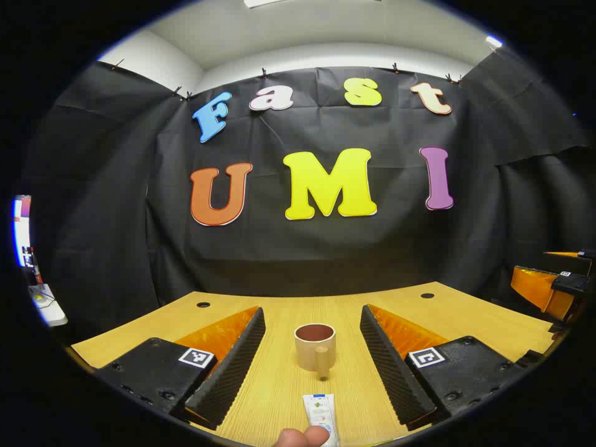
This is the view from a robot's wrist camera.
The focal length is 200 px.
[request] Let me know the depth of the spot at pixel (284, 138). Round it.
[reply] 85 cm.
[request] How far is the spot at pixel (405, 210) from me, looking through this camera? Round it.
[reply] 76 cm.
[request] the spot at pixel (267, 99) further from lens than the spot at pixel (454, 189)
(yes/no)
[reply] Yes.
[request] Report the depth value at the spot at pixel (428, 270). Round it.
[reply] 75 cm.
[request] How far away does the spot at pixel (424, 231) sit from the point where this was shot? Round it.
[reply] 76 cm.
